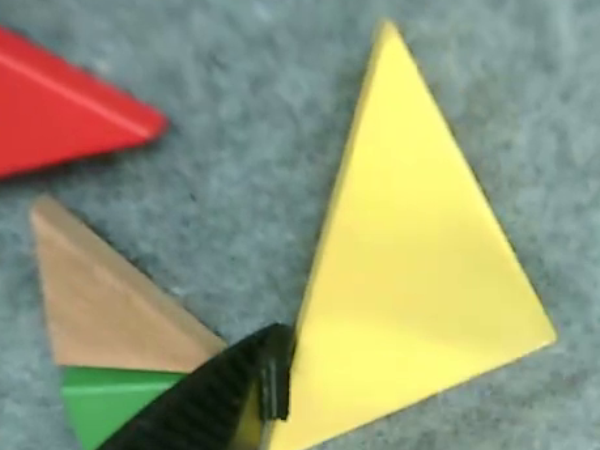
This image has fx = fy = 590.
estimated depth of pixel (247, 161):
4.1 in
depth to pixel (578, 72):
3.7 in
pixel (553, 340) depth (from camera):
4.7 in
Distance (pixel (195, 390), pixel (46, 71)):
2.2 in
pixel (364, 228) z-depth:
4.0 in
camera depth of pixel (458, 346):
4.4 in
